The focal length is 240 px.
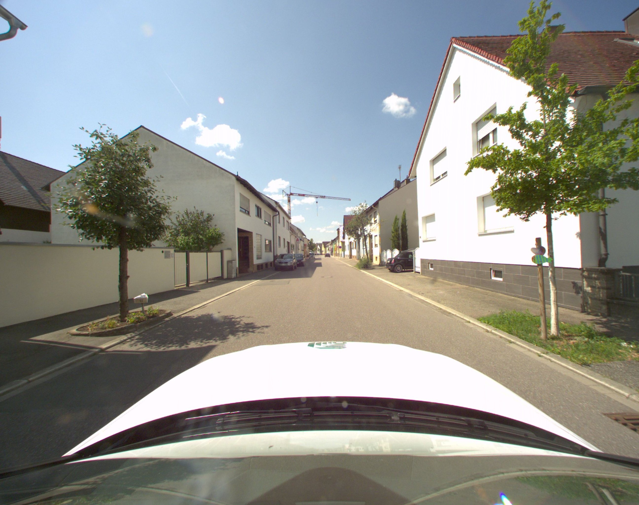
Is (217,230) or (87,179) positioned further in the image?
(217,230)

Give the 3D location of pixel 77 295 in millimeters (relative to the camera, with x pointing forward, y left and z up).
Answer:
(6473, 6682, -1182)

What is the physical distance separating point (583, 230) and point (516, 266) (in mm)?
1947

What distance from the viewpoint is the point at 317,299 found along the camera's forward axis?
769cm

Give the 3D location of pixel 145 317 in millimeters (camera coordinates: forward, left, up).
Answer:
(5778, 4311, -1597)

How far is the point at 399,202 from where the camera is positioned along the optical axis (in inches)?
1005

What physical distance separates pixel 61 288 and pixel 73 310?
2.22 feet

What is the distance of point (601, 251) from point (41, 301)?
12820 millimetres

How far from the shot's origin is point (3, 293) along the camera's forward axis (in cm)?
504

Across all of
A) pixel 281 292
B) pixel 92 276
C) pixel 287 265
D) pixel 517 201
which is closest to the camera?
pixel 517 201

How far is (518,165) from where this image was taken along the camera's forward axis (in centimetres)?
399

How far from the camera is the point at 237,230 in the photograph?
1614 centimetres

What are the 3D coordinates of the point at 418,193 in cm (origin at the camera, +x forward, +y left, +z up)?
(1393, -554, 333)

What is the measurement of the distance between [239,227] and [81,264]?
1017 cm

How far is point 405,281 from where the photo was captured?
1150cm

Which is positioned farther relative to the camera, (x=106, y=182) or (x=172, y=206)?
(x=172, y=206)

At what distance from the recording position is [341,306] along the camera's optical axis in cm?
657

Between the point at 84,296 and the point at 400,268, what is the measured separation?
1564 cm

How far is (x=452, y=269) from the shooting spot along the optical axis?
10632 millimetres

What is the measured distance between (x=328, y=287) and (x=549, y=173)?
7.77 meters

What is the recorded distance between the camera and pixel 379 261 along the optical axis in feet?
87.1

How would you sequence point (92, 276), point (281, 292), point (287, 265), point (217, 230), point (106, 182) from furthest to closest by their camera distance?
point (287, 265) → point (217, 230) → point (281, 292) → point (92, 276) → point (106, 182)

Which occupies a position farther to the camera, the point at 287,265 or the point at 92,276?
the point at 287,265
